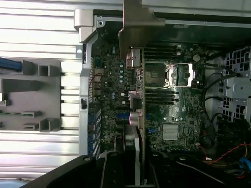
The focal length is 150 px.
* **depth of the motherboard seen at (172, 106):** 43.4 centimeters.
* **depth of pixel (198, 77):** 42.8 centimeters.
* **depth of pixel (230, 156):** 36.3 centimeters.
